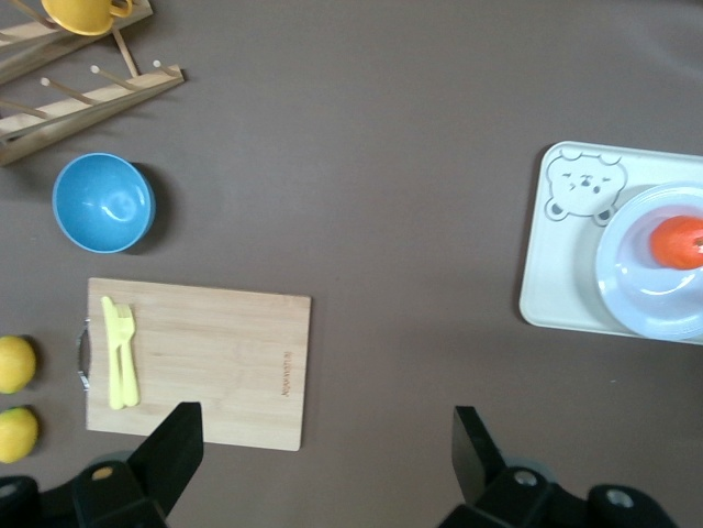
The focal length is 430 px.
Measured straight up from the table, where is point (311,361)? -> Measured up from the table, point (311,361) is at 0 mm.
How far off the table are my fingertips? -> The tool tip's height over the table is 467 mm.
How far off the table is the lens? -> The camera is 624 mm above the table.
